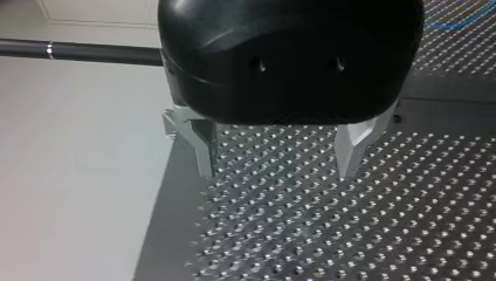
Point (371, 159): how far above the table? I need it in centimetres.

0.0 cm

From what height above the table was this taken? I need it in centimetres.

33.3 cm

